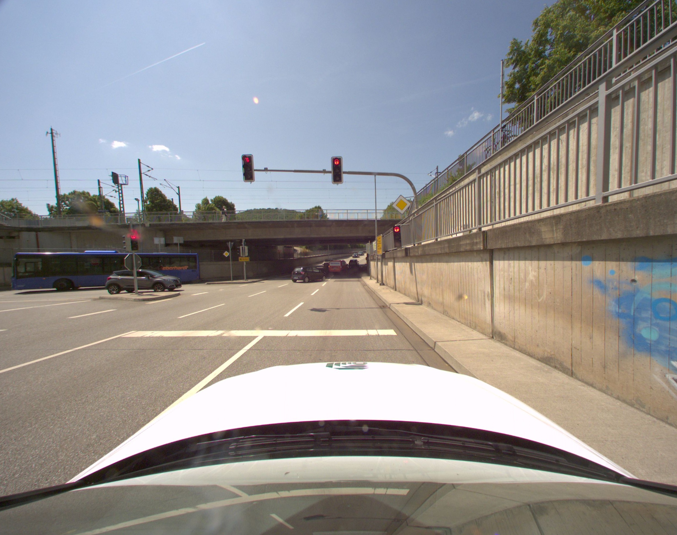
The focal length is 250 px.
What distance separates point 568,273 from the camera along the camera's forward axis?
2985 mm

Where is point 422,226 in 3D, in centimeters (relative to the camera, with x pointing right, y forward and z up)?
(325, 1036, 158)

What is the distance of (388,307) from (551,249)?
628 cm

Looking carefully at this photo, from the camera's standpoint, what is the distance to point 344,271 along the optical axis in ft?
113

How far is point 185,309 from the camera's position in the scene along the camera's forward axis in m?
9.25

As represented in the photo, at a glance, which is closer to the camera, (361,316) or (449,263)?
(449,263)

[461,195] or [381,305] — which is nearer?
[461,195]

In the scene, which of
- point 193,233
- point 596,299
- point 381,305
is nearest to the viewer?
point 596,299

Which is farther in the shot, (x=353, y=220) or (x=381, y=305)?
(x=353, y=220)

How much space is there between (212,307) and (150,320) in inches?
96.6

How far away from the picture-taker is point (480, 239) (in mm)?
4616

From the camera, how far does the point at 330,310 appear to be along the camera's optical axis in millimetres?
8709

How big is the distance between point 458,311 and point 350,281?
1748cm

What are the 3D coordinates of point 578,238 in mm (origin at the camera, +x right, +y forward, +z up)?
(2531, 2721, 295)

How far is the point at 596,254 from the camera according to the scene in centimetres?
265

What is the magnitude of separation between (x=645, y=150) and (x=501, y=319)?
9.16ft

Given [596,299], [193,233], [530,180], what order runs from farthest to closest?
[193,233], [530,180], [596,299]

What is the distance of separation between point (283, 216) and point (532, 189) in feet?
87.8

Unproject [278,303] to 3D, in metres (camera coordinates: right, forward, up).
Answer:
(-2.74, 10.79, -1.56)

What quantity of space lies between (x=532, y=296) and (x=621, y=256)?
1296 millimetres

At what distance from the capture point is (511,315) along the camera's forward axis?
407cm

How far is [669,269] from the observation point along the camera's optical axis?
80.3 inches

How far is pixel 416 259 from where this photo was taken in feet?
30.3
